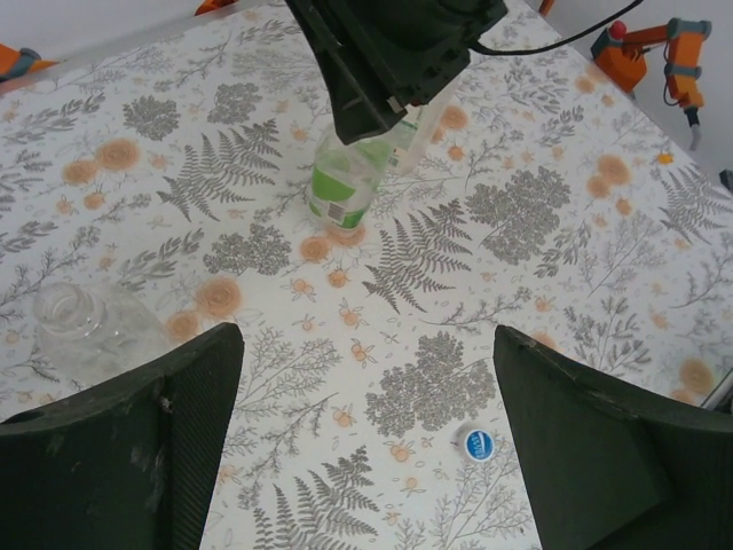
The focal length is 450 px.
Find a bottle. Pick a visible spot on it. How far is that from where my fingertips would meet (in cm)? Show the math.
Where the fingertips would meet: pixel (365, 332), depth ≈ 14.9 cm
Bottle: pixel (347, 171), depth ≈ 36.4 cm
Forward = object depth - fingertip depth = 36.4 - 14.9 = 21.5 cm
Right of the fingertips ≈ -1.3 cm
Down from the fingertips ≈ -10.4 cm
Distance = √(forward² + right² + down²) = √(21.5² + (-1.3)² + (-10.4)²) = 23.9 cm
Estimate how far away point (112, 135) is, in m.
0.476
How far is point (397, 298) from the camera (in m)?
0.458
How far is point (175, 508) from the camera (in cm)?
10.0
